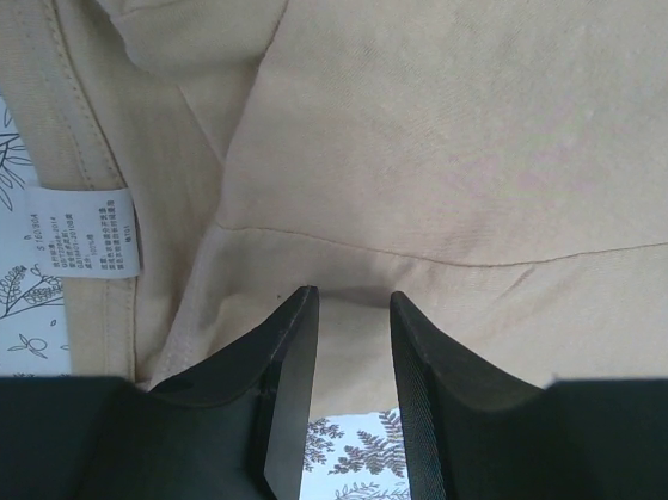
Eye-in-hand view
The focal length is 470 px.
1. If the image were mistakenly rotated a full 360 degrees, which side of centre would the tan cloth at (498, 136) land on, left or right?
right
2. If the camera pans left, does the tan cloth at (498, 136) leave the frame earlier or later than whatever is at the centre right now?
earlier
